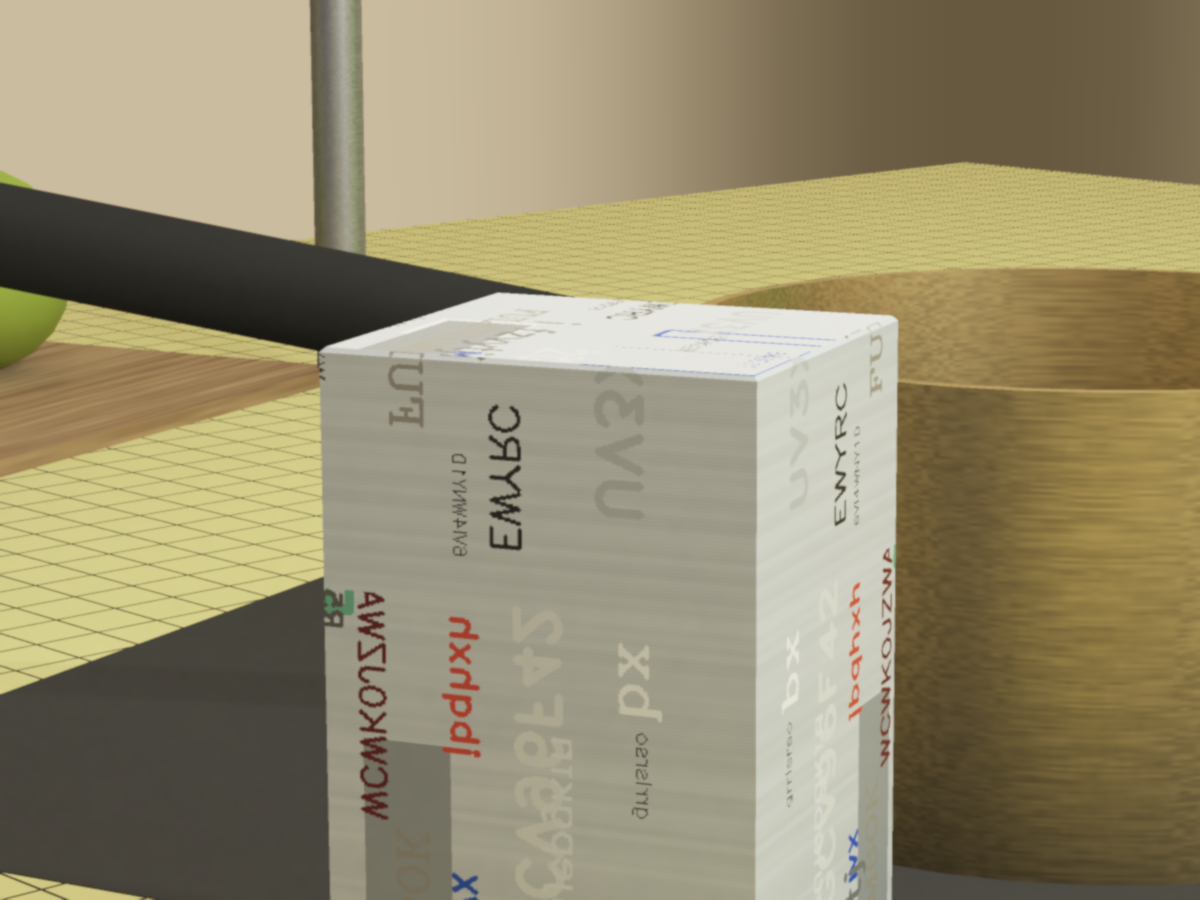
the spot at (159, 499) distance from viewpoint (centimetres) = 102
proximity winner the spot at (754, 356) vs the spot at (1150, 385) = spot at (754, 356)
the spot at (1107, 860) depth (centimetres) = 66
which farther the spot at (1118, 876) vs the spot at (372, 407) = spot at (1118, 876)
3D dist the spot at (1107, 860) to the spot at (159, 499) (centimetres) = 43
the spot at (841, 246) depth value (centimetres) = 157
